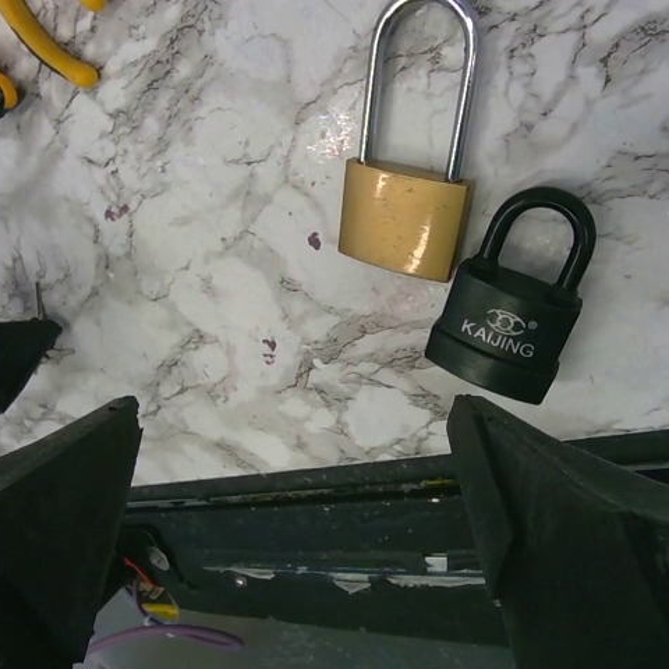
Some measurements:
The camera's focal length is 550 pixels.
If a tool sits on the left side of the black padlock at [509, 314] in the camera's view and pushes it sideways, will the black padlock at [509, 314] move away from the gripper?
Yes

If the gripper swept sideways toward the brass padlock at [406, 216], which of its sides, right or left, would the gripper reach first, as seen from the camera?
Left

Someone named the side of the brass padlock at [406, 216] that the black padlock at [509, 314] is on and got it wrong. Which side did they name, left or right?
Left

